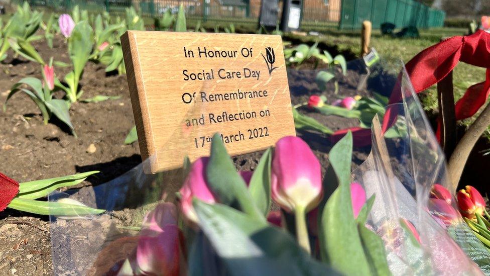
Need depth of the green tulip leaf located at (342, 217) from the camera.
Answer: The depth is 465 millimetres.
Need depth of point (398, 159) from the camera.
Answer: The depth is 645 millimetres.
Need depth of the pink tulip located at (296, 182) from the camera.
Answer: The depth is 469 millimetres.
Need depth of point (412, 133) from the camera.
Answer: The depth is 635 millimetres.
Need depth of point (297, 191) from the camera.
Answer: The depth is 469 millimetres.
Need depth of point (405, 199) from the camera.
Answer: The depth is 605 millimetres.
